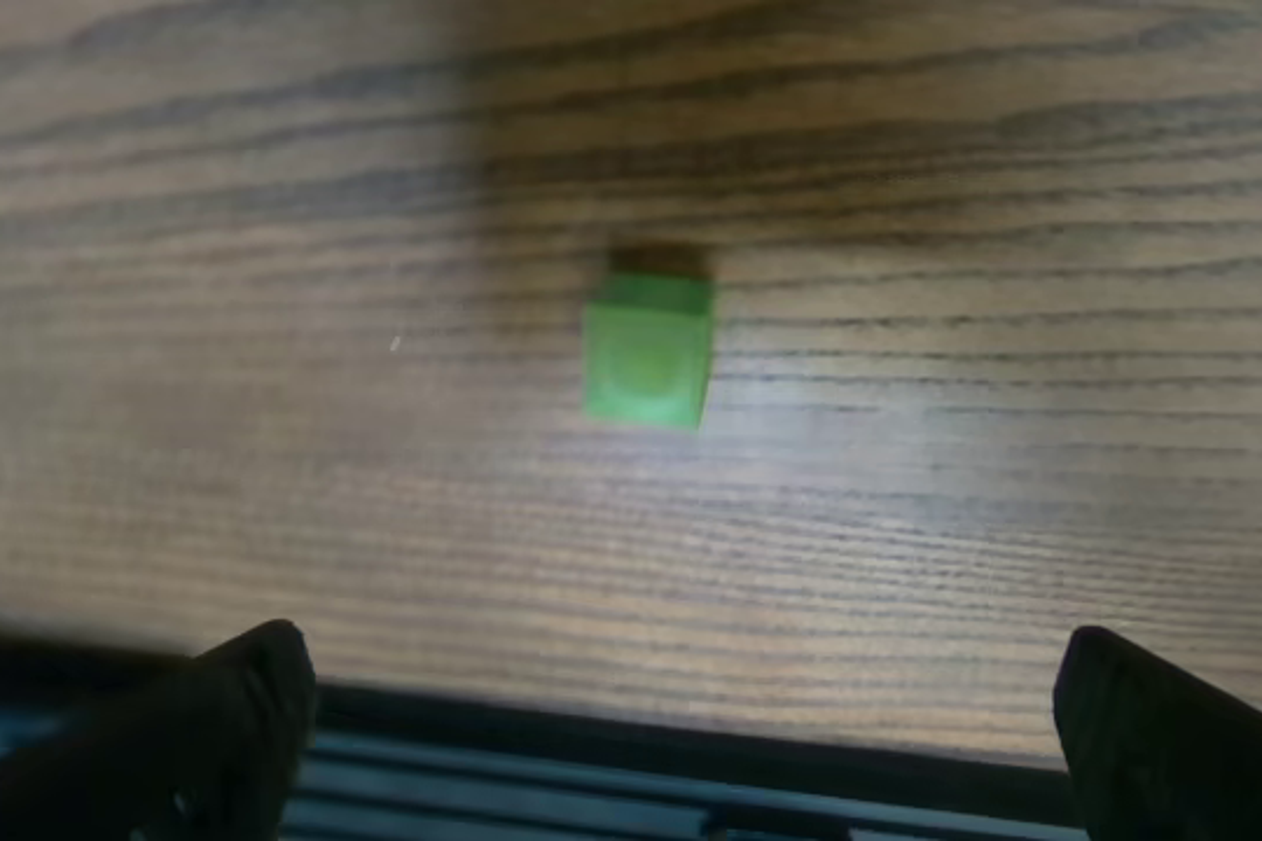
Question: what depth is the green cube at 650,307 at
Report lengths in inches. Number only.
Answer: 6.2

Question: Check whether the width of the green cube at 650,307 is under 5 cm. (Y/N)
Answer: Y

